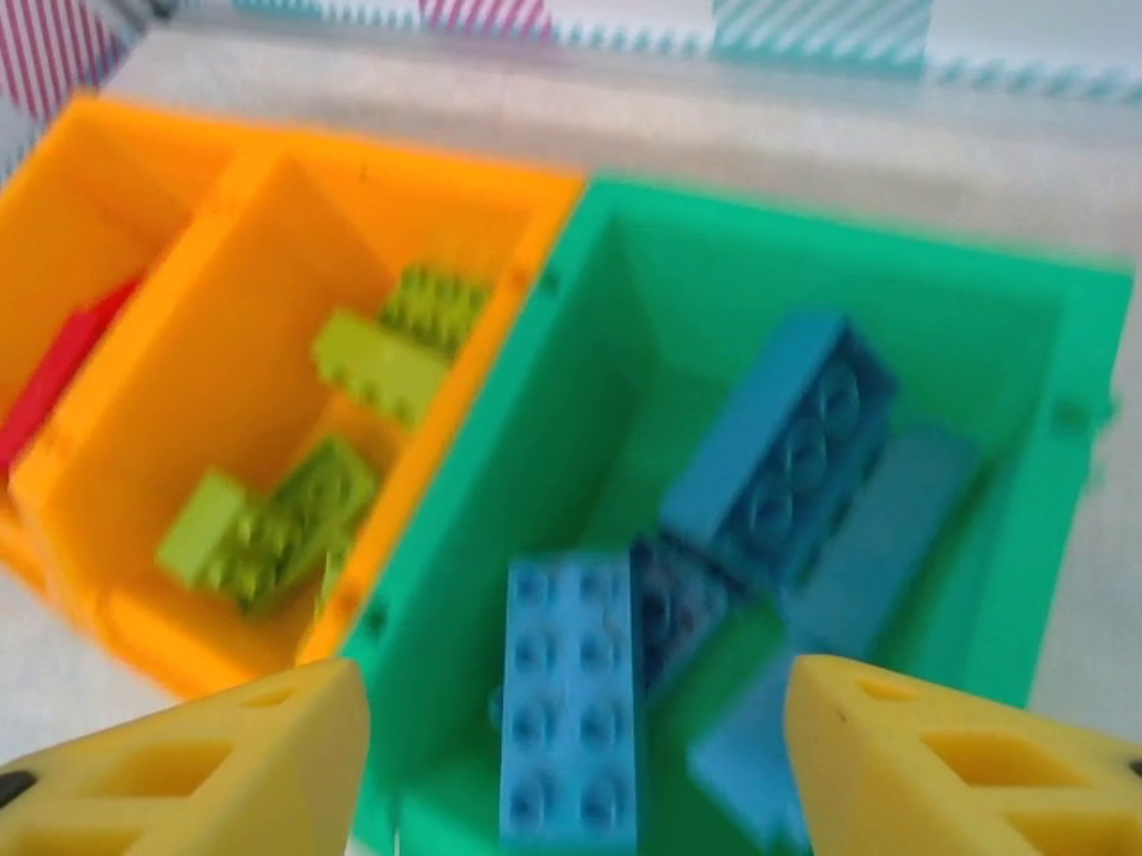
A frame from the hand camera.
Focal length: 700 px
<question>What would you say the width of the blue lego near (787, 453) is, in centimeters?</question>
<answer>Approximately 3.9 cm.</answer>
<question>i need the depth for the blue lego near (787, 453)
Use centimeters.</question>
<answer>I'd estimate 16.6 cm.</answer>
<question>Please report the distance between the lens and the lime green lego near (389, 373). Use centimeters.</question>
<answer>About 23.5 cm.</answer>
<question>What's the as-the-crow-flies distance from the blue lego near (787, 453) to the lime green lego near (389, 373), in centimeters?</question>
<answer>Approximately 13.3 cm.</answer>
